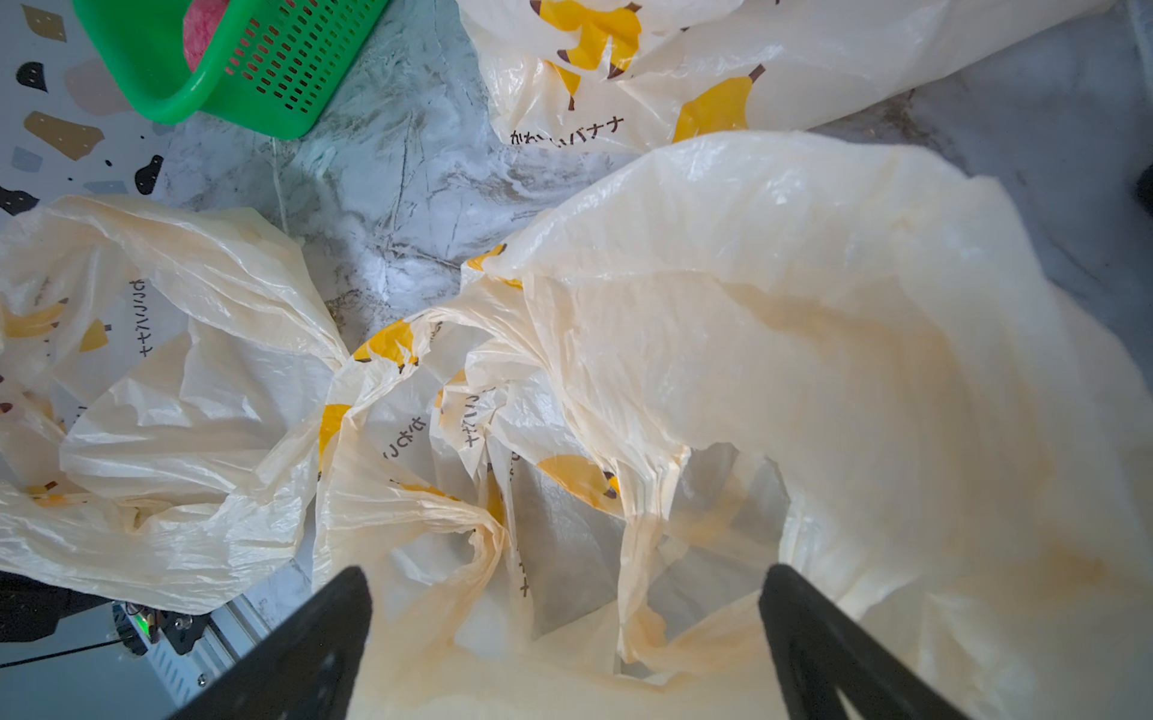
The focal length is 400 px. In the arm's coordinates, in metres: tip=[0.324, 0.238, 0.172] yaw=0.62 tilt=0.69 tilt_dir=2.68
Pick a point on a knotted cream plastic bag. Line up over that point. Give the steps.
Knotted cream plastic bag: at (642, 343)
Going straight down, the gripper lands at: (636, 517)
Offset right in the picture: about 0.008 m
Offset up in the picture: about 0.062 m
Picture right, in the arm's axes = (cos(yaw), sin(yaw)) = (cos(0.62), sin(0.62)) = (0.814, 0.581)
Picture up, in the arm's axes = (-sin(yaw), cos(yaw)) = (-0.581, 0.814)
Move = offset right * picture right + offset up * picture up = 0.008 * (0.814, 0.581) + 0.062 * (-0.581, 0.814) = (-0.030, 0.055) m
Target = tip + move = (0.324, 0.238) + (-0.030, 0.055) = (0.294, 0.293) m
Length of the move = sqrt((-0.030)^2 + 0.055^2) = 0.063 m
Lined up to begin with (within 0.02 m)? 0.063 >= 0.02, so no
